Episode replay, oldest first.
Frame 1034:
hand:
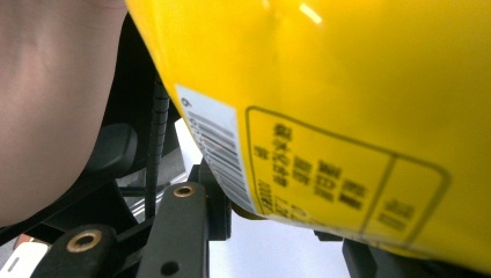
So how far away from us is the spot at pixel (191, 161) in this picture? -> 0.332 metres
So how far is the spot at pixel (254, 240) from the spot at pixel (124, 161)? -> 0.157 metres
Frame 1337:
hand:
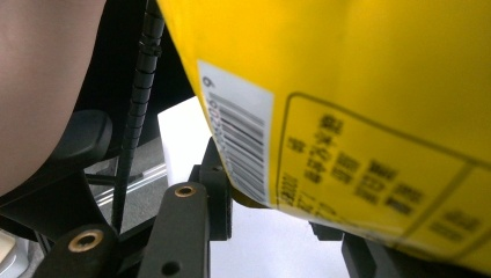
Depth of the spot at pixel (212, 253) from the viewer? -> 0.211 metres
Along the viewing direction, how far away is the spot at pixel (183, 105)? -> 0.380 metres
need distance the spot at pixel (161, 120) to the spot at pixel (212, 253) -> 0.221 metres
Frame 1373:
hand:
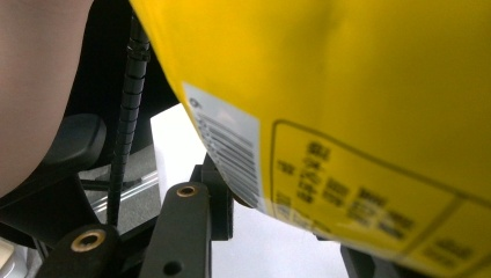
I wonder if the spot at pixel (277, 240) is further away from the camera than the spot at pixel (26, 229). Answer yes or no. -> no
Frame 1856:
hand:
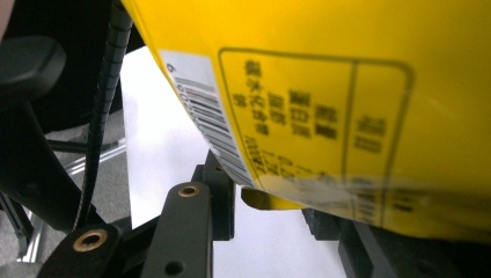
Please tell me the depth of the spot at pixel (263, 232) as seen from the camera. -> 0.155 metres
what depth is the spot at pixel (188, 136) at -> 0.220 metres
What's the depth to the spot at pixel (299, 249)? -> 0.144 metres
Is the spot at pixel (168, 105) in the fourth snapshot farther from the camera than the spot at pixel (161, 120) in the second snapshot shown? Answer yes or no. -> no
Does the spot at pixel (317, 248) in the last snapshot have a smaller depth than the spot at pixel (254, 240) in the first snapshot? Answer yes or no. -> yes
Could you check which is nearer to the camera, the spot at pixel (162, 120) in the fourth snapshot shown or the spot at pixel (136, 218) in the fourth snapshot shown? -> the spot at pixel (136, 218) in the fourth snapshot shown
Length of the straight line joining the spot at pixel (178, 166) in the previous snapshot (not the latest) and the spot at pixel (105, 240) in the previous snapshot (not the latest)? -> 0.237 metres
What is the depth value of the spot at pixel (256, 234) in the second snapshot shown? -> 0.211 metres
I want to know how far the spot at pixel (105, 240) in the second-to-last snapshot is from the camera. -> 0.066 metres
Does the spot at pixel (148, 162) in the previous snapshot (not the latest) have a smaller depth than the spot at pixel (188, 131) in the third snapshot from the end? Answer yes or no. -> no
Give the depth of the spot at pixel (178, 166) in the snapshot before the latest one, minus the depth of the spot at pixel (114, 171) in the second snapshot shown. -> -0.960 metres
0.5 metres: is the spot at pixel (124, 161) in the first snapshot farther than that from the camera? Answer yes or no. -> no
